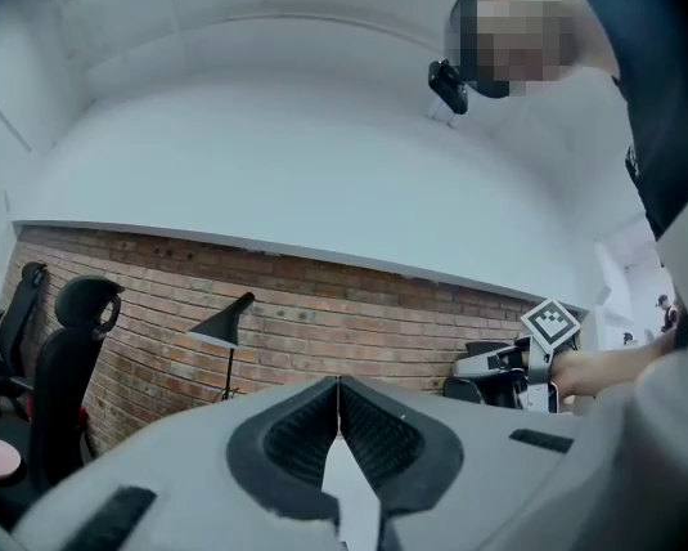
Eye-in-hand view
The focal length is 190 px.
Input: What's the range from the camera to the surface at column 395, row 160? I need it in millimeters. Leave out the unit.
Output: 963
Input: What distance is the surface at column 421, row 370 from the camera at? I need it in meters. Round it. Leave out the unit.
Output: 0.76
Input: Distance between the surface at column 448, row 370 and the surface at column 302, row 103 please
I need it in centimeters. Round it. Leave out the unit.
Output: 172
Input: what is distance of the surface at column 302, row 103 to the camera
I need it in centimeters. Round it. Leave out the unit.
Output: 100
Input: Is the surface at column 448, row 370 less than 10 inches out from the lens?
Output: no
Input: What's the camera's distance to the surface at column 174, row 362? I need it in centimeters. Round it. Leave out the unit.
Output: 56
